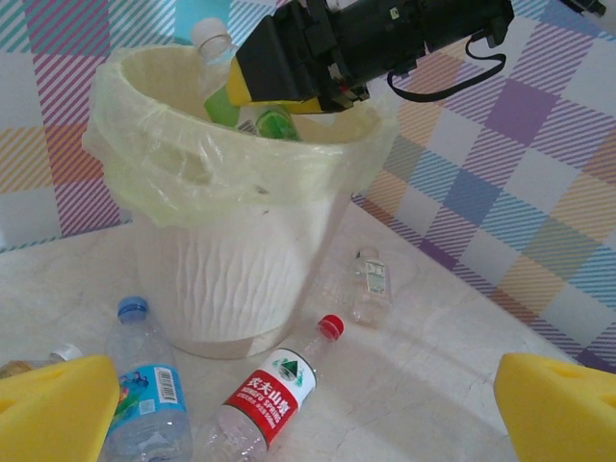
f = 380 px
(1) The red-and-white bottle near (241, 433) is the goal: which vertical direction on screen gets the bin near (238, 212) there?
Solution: Down
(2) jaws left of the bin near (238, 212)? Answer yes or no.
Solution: No
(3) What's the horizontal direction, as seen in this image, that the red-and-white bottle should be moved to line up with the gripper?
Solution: Right
